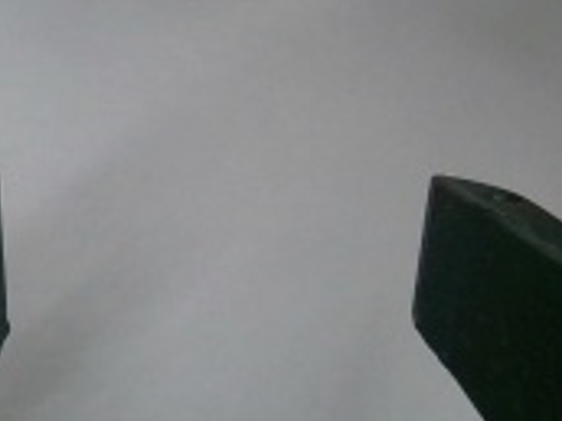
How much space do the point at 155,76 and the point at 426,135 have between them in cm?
8.1

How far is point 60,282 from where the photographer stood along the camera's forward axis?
148mm

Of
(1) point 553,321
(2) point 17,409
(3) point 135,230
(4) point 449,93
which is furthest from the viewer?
(4) point 449,93

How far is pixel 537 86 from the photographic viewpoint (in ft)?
0.805

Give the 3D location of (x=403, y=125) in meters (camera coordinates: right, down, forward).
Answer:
(0.033, -0.024, 0.212)

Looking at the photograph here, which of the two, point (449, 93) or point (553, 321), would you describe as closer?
point (553, 321)

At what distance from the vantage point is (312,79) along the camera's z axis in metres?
0.204

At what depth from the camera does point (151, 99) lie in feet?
0.584

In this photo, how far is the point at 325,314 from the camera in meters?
0.175

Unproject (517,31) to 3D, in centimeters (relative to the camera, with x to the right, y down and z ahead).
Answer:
(7.6, -5.9, 25.3)

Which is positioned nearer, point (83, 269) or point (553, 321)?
point (553, 321)

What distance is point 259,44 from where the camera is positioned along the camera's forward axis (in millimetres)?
202

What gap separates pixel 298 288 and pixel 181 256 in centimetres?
3.0

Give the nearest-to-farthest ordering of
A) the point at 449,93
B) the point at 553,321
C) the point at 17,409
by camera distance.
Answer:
the point at 553,321 < the point at 17,409 < the point at 449,93

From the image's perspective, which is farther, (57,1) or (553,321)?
(57,1)

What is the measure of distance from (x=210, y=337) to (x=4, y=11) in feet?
0.314

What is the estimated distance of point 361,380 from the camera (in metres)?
0.172

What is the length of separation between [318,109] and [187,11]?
4.5cm

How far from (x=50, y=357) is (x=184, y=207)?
0.049 m

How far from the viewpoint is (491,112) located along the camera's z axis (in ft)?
0.756

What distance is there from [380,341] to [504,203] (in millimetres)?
83

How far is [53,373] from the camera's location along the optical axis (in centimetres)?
14.0

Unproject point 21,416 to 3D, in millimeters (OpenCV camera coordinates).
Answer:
(-51, 41, 133)
